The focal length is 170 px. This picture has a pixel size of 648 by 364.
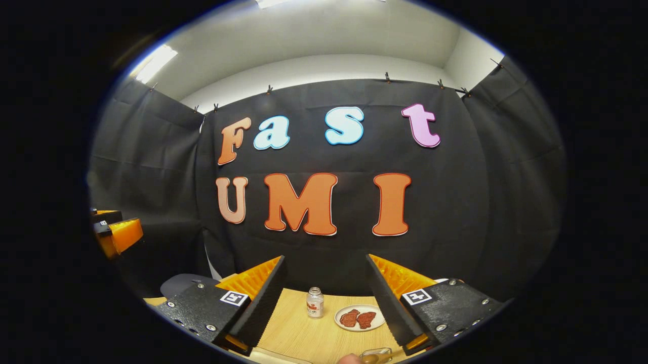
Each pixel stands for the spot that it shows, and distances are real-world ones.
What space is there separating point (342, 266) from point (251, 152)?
82.8 cm

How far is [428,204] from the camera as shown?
0.611 m

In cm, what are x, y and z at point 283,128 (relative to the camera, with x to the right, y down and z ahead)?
(-22.6, -34.1, 79.9)

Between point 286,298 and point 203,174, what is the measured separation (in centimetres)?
98.1

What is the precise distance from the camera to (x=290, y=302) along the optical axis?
53.8 centimetres

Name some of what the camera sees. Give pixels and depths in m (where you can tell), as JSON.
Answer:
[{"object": "plate", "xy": [359, 317]}, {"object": "jar", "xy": [315, 302], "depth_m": 0.417}]

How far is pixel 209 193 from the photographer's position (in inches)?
33.63

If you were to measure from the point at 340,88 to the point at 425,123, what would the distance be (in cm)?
51.3

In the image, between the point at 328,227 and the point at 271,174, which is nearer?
the point at 328,227

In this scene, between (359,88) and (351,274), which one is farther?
(359,88)

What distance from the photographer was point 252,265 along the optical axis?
2.536 feet

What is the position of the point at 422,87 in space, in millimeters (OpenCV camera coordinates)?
(584, -662, 661)

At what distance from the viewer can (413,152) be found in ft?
2.130

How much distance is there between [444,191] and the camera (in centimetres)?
59.5

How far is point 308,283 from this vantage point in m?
0.690

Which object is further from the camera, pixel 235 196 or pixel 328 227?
pixel 235 196

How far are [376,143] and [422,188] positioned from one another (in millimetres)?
315

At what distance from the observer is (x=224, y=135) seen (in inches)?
35.26
